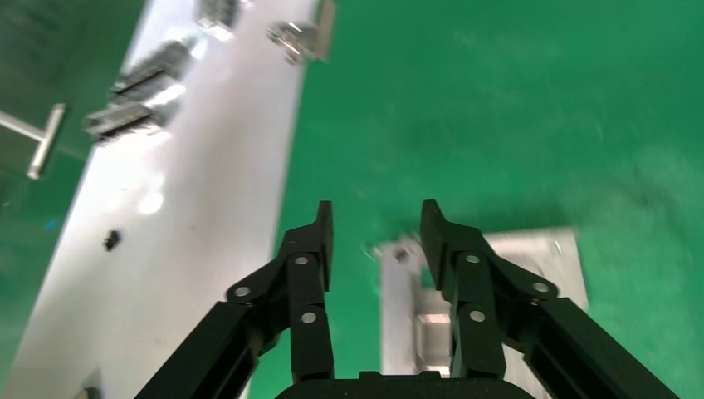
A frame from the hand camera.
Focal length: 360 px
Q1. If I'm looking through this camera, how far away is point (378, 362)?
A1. ~229 mm

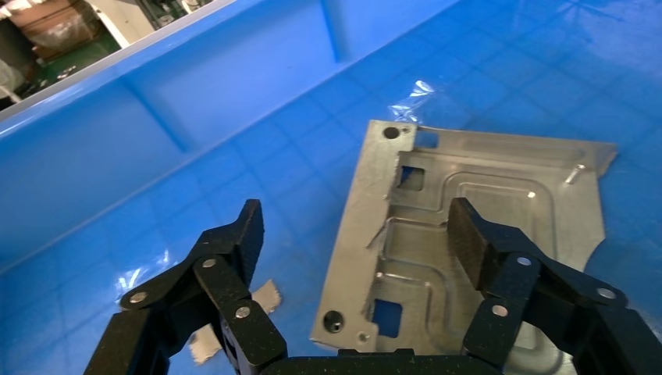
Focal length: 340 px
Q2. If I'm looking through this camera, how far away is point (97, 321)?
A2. ~239 mm

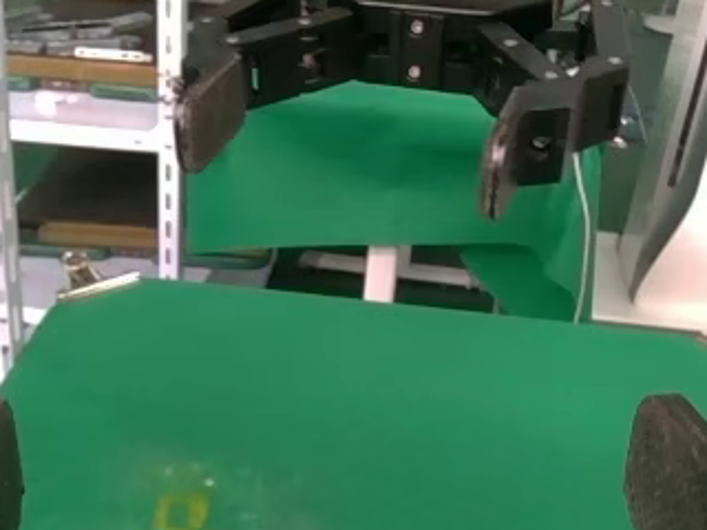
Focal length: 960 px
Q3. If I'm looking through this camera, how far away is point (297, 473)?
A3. ~604 mm

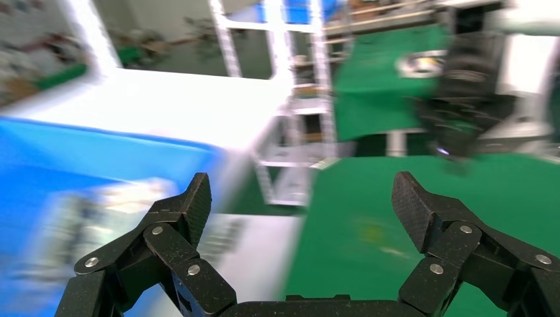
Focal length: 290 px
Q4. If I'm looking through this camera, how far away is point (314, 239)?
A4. ~621 mm

